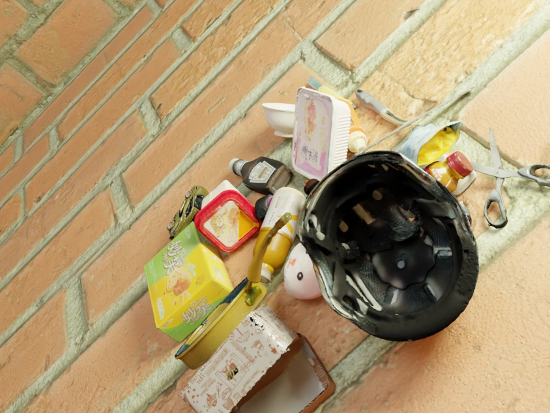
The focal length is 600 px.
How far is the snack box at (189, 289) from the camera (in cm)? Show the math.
Opposite edges: (154, 321), (222, 258)
Physical span parallel to the image plane: about 19.2 cm
Apparent span = sqrt((222 - 154)^2 + (321 - 258)^2) = 93 px
Distance = focal length * physical span / apparent span = 600 * 19.2 / 93 = 123.9 cm
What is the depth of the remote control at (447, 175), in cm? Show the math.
Opposite edges: (431, 162), (465, 191)
Physical span parallel to the image plane: about 7.3 cm
Apparent span = sqrt((465 - 431)^2 + (191 - 162)^2) = 45 px
Distance = focal length * physical span / apparent span = 600 * 7.3 / 45 = 97.3 cm
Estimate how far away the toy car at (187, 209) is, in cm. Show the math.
Opposite edges: (202, 186), (171, 239)
Physical span parallel to the image plane: about 14.1 cm
Apparent span = sqrt((202 - 171)^2 + (239 - 186)^2) = 61 px
Distance = focal length * physical span / apparent span = 600 * 14.1 / 61 = 138.7 cm
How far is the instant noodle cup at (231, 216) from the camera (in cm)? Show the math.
Opposite edges: (205, 196), (247, 240)
Physical span parallel to the image plane: about 12.8 cm
Apparent span = sqrt((247 - 205)^2 + (240 - 196)^2) = 61 px
Distance = focal length * physical span / apparent span = 600 * 12.8 / 61 = 125.9 cm
